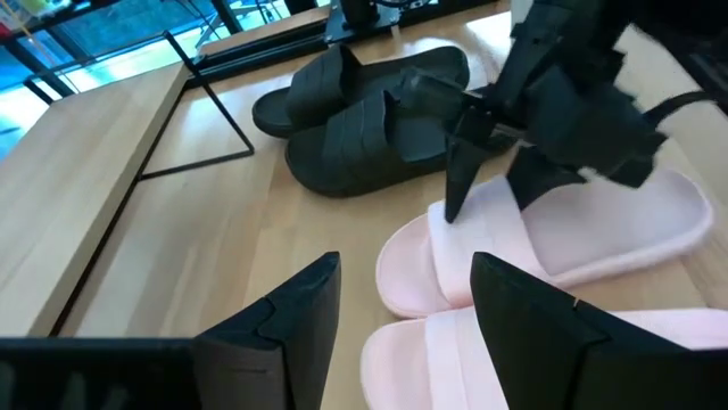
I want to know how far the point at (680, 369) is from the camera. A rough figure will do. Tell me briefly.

It's about 40 millimeters away.

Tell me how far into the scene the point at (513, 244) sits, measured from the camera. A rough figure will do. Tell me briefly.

About 264 millimeters from the camera.

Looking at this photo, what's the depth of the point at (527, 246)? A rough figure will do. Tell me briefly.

Its depth is about 259 millimeters.

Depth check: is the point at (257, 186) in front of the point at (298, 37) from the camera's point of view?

Yes.

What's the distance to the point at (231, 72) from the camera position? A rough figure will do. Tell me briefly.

Roughly 665 millimeters.

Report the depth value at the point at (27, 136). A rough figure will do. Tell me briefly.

Its depth is about 402 millimeters.

